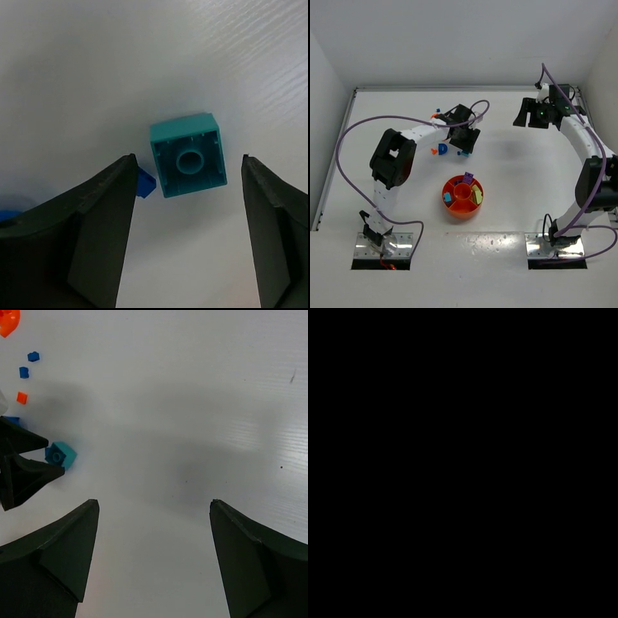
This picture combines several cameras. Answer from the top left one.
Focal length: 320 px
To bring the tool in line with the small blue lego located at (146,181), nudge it left.
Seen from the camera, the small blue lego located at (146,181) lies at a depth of 6.7 inches.
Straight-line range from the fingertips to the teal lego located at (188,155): 0.3 inches.
